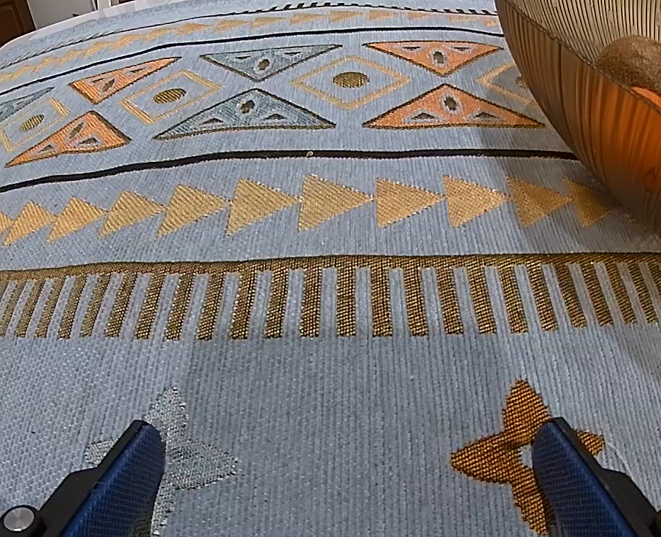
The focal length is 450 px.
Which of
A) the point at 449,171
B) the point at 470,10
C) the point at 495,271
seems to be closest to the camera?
the point at 495,271

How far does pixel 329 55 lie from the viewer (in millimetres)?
247

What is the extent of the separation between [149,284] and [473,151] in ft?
0.47

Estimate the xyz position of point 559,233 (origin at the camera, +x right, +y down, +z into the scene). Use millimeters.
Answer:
(85, -14, 153)

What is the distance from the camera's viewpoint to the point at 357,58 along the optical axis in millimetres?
242

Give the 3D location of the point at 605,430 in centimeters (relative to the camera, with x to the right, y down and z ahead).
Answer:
(7.8, 4.5, 10.5)

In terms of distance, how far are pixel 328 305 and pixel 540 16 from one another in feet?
0.65

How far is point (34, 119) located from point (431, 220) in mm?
256

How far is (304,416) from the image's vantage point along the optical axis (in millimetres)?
115

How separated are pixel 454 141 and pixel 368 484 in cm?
14.9

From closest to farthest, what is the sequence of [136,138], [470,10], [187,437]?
[187,437] → [136,138] → [470,10]

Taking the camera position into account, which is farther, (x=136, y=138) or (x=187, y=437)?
(x=136, y=138)

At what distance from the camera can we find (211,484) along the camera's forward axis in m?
0.10

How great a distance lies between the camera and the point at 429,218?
0.16 metres

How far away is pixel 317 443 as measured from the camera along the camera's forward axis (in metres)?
0.11

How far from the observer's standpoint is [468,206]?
6.43 inches

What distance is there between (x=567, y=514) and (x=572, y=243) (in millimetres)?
101

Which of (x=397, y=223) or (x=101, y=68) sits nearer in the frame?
(x=397, y=223)

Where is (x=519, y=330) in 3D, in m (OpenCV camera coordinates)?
(0.058, 0.018, 0.128)

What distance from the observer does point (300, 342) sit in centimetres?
12.9

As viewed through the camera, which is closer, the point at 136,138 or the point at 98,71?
the point at 136,138

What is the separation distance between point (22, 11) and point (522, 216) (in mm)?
1969

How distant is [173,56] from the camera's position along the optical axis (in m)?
0.26
